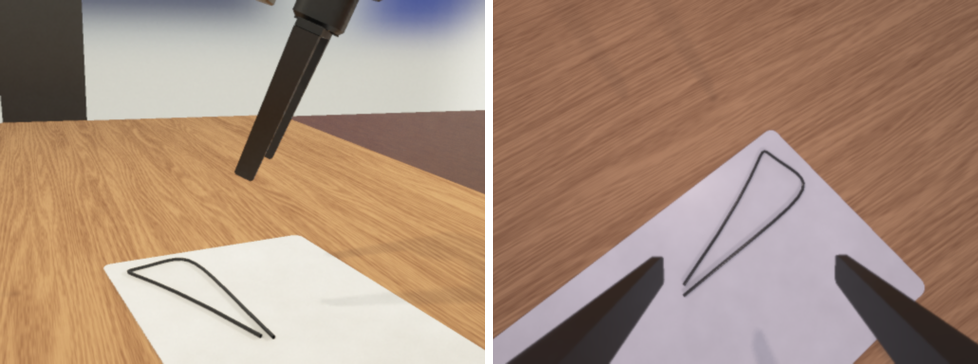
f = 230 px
How far away from the viewer does the surface at column 740, row 328 sit? (Unit: inches)
8.1
Estimate depth: the surface at column 589, row 150. (Unit: inches)
11.0
Please report the distance between the lens and the surface at column 593, row 158. (Unit: inches)
10.8
